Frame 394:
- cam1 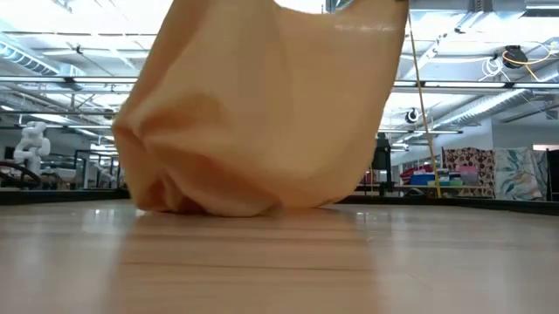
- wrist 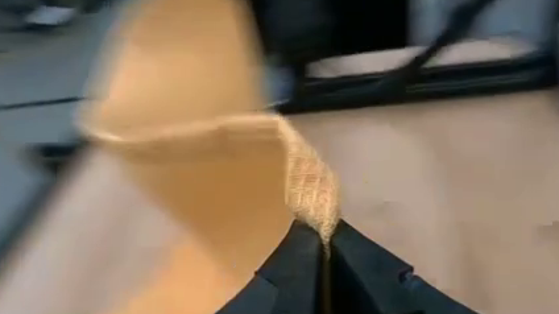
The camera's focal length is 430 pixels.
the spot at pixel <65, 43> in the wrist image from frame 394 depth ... 150 in
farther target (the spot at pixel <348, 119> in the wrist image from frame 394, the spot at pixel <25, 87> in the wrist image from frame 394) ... the spot at pixel <25, 87> in the wrist image from frame 394
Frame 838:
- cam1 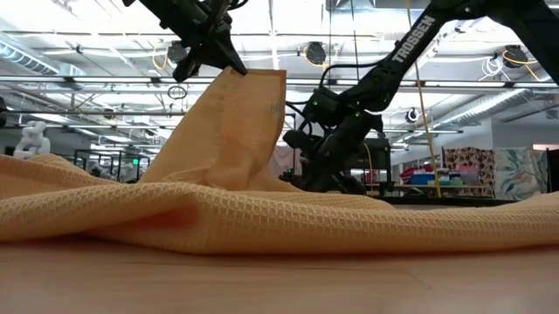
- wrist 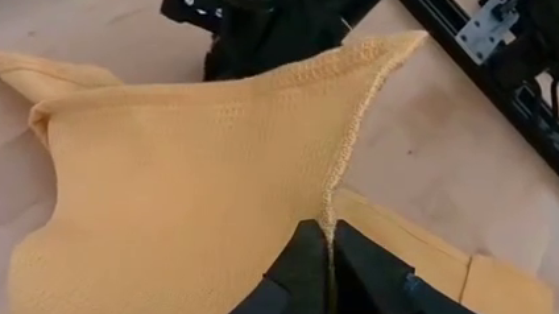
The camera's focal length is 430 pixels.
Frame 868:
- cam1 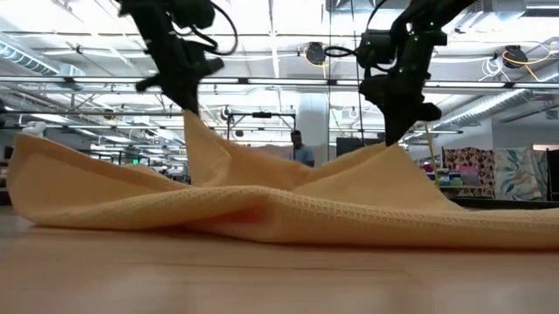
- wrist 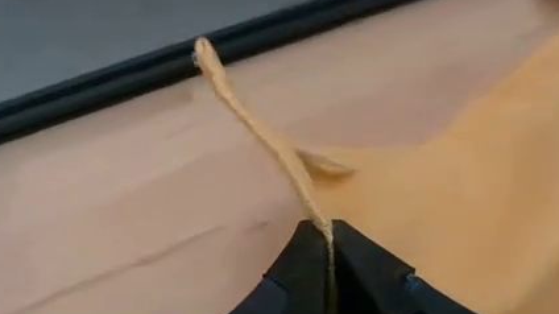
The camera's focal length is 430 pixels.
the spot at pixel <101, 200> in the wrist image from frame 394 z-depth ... 24 in
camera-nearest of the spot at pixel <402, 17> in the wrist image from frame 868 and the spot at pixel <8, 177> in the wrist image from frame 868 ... the spot at pixel <8, 177> in the wrist image from frame 868
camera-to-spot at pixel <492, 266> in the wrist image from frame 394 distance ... 17 in
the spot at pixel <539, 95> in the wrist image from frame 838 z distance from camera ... 24 in
